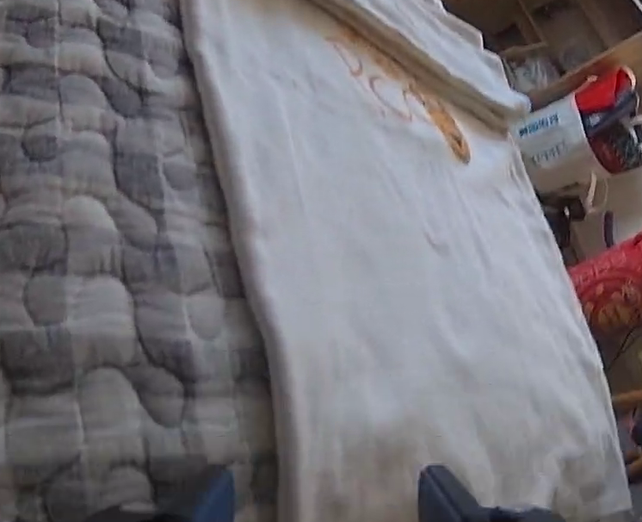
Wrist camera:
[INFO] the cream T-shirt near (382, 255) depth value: 27.4 centimeters
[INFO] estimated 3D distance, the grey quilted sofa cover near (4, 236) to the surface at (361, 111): 21.7 centimeters
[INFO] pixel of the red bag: (615, 288)
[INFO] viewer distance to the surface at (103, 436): 14.6 centimeters
